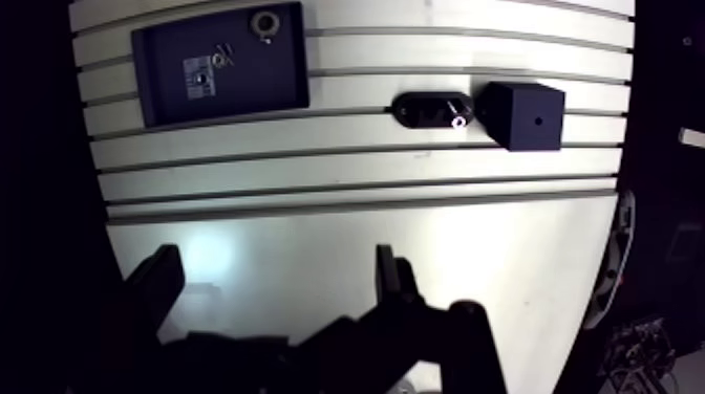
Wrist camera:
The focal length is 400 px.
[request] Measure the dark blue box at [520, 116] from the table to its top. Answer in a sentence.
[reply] As it sits, the dark blue box at [520, 116] is 2.8 inches tall.
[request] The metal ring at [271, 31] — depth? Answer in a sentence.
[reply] In this image, the depth of the metal ring at [271, 31] is roughly 16.6 inches.
